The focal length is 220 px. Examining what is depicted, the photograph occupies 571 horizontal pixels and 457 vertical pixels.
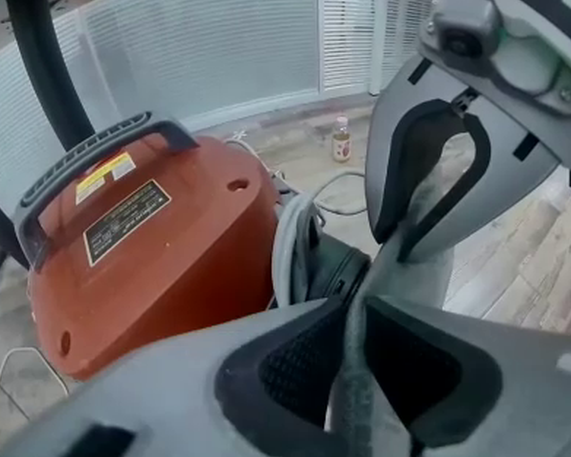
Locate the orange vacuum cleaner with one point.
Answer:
(146, 246)

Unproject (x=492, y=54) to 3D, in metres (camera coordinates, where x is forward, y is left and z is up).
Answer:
(0.041, -0.073, 0.064)

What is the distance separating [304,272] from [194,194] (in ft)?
0.252

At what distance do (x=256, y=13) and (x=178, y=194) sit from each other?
43.94 inches

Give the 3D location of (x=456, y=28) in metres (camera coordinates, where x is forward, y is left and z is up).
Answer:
(0.041, -0.055, 0.070)

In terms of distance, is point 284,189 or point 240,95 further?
point 240,95

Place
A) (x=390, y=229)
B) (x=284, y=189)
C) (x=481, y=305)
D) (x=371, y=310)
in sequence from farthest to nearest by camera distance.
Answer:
(x=481, y=305), (x=284, y=189), (x=390, y=229), (x=371, y=310)

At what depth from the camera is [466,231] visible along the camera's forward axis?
88mm

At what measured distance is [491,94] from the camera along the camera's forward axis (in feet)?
0.181

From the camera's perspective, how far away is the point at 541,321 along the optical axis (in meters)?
0.323

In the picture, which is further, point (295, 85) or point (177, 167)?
point (295, 85)

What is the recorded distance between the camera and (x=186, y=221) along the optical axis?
116 millimetres

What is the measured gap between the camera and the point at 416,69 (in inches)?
3.15

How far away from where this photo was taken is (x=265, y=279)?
135 mm

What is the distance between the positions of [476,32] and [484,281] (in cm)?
64.7

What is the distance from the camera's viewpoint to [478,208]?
0.080m

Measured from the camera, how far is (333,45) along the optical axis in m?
0.930

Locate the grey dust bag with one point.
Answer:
(357, 386)

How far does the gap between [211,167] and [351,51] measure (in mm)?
1325
